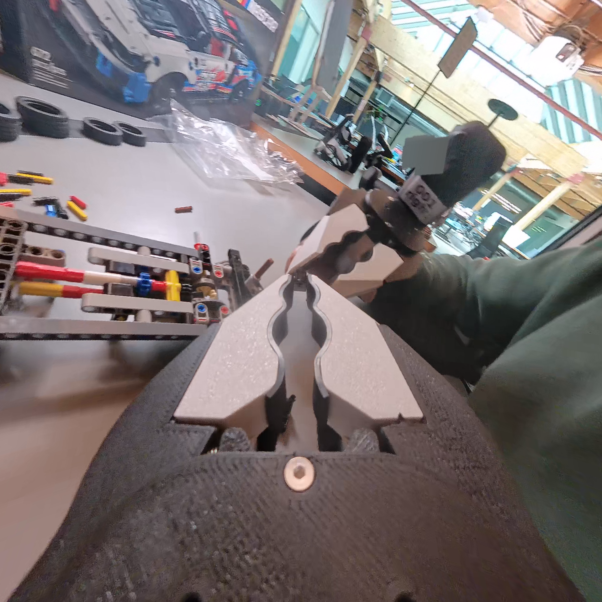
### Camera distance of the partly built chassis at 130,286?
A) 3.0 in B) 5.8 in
B

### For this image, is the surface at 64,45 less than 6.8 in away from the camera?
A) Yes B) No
B

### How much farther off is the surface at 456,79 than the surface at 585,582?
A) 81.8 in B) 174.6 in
B

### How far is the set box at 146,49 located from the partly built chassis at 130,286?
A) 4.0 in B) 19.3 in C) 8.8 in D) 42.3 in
B

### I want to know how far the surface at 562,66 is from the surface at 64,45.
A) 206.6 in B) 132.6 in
A

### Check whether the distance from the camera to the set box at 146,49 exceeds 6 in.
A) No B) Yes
B

